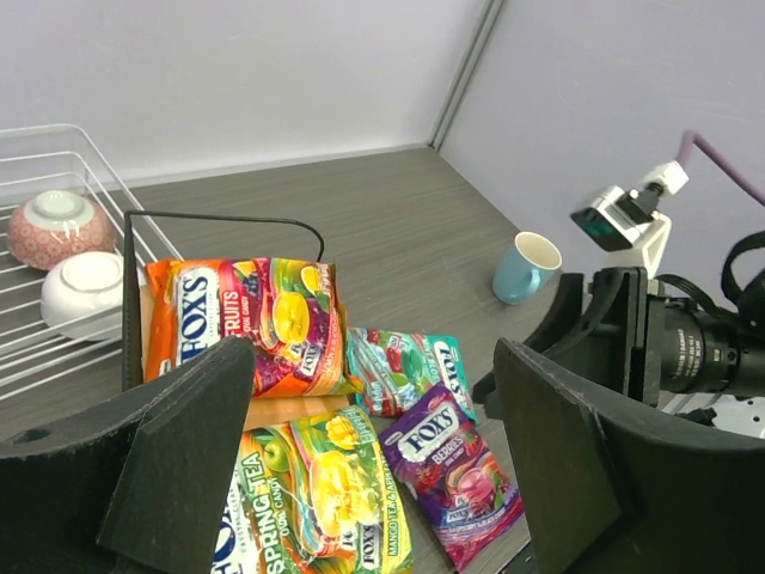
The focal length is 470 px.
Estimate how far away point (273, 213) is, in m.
0.757
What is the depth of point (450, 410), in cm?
56.1
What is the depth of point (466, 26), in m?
0.916
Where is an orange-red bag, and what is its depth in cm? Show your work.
Pixel: (280, 304)
Edges: (151, 327), (344, 327)
Size in pixels = 344 - 151 = 193 px
Physical size ≈ 15.3 cm
Distance = focal length × physical size / size in pixels = 470 × 15.3 / 193 = 37.3 cm
